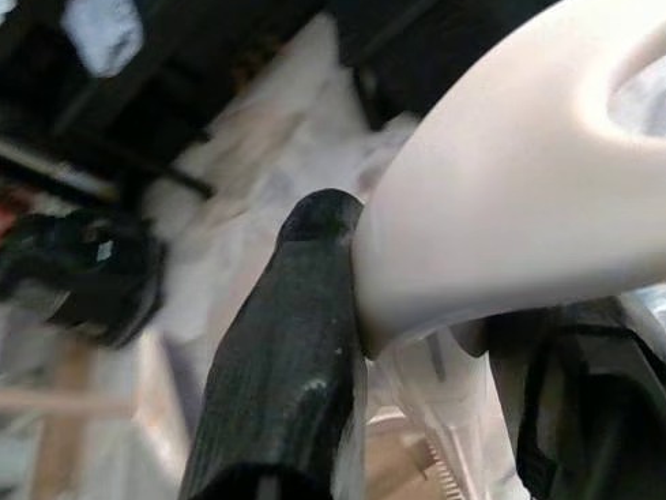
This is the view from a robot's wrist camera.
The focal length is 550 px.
From this vantage point, how far off is the point at column 142, row 32, in cm? Round it. Reply in plain English.

Relative to the camera, the point at column 142, row 32 sits at a depth of 111 cm.

From this vantage point, how far off is the point at column 413, row 269, in cm? Round it. Reply in plain English.

Relative to the camera, the point at column 413, row 269 sits at a depth of 6 cm.

From this vantage point, how far off is the point at column 401, row 81, in cm? Round it. Reply in plain English.

Relative to the camera, the point at column 401, row 81 sits at a depth of 95 cm.

From this vantage point, how far off is the point at column 659, row 226, in cm? Round it. Reply in plain English.

Relative to the camera, the point at column 659, row 226 sits at a depth of 7 cm.

From this vantage point, how far off is the point at column 467, row 83, in cm? Round it. Reply in plain English.

Relative to the camera, the point at column 467, row 83 sits at a depth of 7 cm.

From this vantage point, how far off is the point at column 338, row 278, in cm? Round it. Reply in plain English.

Relative to the camera, the point at column 338, row 278 sits at a depth of 6 cm.

